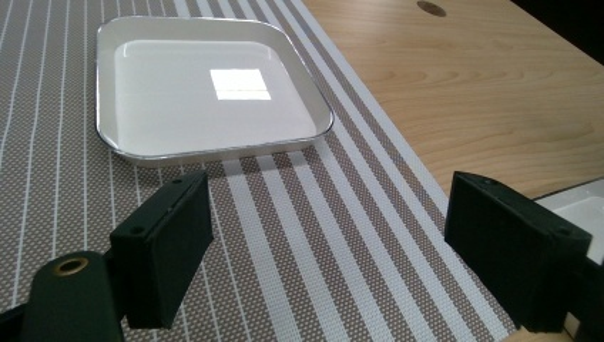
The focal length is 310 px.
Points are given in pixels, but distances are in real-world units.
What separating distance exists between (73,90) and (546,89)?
50.3 centimetres

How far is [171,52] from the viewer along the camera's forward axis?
0.25m

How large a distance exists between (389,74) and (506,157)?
13.4 centimetres

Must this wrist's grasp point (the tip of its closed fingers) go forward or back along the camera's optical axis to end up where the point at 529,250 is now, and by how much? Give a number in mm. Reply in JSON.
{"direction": "back", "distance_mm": 45}

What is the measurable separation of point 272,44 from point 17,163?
0.694 ft

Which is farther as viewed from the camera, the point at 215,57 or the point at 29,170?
the point at 215,57

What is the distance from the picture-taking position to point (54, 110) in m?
0.19

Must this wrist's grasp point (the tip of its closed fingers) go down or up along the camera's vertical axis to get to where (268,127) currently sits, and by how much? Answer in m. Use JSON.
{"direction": "up", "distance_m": 0.038}

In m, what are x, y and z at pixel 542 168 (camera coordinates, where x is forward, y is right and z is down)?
(0.277, 0.219, -0.001)

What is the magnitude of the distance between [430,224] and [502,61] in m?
0.33

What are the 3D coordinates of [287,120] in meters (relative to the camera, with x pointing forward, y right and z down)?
(0.232, -0.010, -0.038)

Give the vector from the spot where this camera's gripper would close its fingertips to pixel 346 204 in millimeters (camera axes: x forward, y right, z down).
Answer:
(86, 19, 15)

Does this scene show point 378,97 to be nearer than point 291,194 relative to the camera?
No

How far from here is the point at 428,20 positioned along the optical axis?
0.43 m

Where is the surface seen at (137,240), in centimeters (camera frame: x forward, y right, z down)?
(6.3, -3.3, 1.4)

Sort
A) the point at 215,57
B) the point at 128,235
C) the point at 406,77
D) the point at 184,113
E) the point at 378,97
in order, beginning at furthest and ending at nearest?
1. the point at 406,77
2. the point at 378,97
3. the point at 215,57
4. the point at 184,113
5. the point at 128,235

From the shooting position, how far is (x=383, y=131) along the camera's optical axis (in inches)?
10.00

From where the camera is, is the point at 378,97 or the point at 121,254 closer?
the point at 121,254

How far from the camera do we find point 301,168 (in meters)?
0.21

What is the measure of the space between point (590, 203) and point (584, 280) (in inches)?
9.81

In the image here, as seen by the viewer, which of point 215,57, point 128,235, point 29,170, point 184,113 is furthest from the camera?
point 215,57

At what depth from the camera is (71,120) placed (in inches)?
7.44

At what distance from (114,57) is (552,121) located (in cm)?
43.5

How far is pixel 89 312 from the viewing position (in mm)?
49

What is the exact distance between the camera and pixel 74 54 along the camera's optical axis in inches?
8.84

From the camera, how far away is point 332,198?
198 mm

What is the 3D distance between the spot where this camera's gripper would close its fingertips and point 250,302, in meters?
0.08
